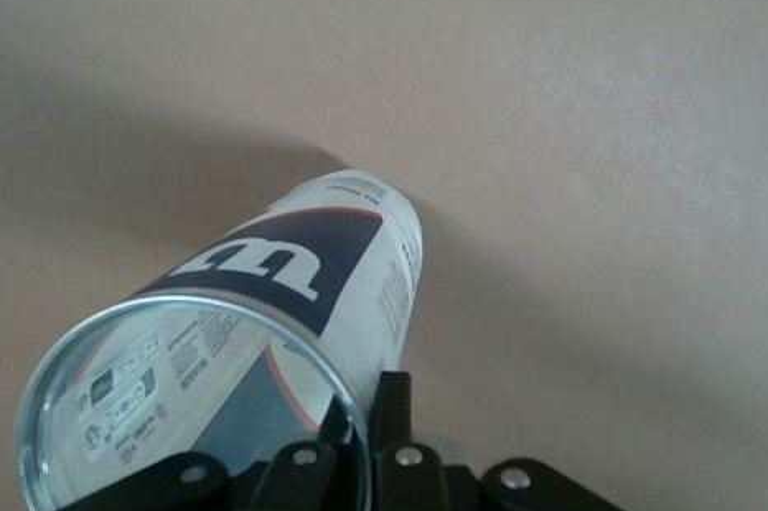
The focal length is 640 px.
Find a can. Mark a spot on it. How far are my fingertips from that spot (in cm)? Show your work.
Where the fingertips would meet: pixel (373, 434), depth ≈ 16.4 cm
Can: pixel (256, 350), depth ≈ 22.4 cm
Forward = object depth − fingertip depth = 22.4 − 16.4 = 6.0 cm
Right of the fingertips ≈ -4.5 cm
Down from the fingertips ≈ -0.7 cm
Straight-line distance = √(forward² + right² + down²) = √(6.0² + (-4.5)² + (-0.7)²) = 7.5 cm
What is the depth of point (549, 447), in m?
0.42
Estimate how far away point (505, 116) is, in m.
0.36
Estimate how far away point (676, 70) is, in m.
0.37
